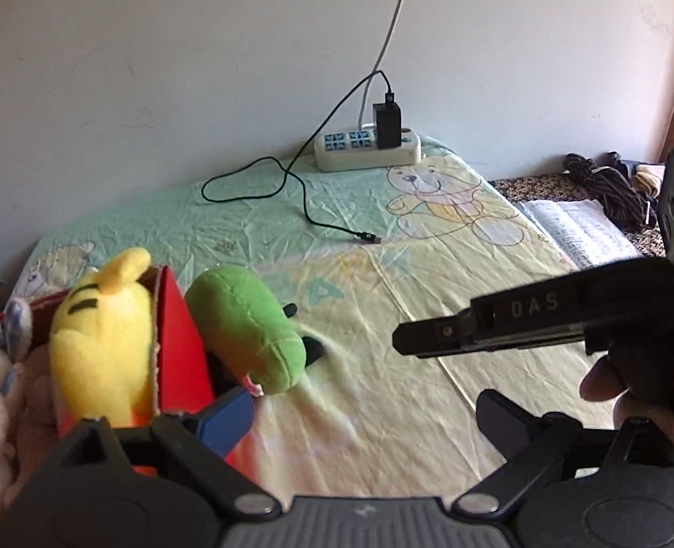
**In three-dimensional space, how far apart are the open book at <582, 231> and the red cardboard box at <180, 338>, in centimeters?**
71cm.

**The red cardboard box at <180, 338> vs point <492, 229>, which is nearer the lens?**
The red cardboard box at <180, 338>.

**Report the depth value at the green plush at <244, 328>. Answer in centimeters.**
28cm.

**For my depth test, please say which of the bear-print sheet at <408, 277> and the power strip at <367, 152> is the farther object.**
The power strip.

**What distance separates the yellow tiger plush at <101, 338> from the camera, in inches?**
6in.

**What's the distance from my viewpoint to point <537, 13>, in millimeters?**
562mm.

